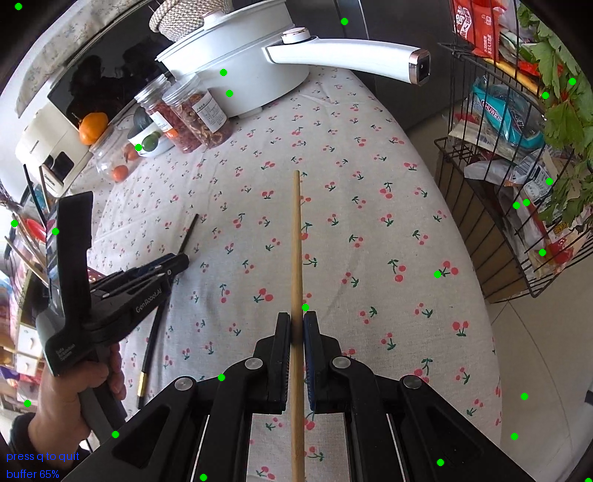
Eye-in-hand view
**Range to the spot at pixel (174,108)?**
22.8 cm or so.

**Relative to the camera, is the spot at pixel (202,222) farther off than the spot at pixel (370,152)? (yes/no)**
Yes

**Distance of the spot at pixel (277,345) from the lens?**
8.9 cm or so.

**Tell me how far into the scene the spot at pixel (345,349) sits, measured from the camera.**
The spot at pixel (345,349) sits about 14.9 cm away.

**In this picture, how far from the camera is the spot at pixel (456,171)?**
Maybe 28.4 cm.

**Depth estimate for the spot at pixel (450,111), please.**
It's about 23.9 cm away.

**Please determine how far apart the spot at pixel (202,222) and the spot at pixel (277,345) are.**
~20.4 cm

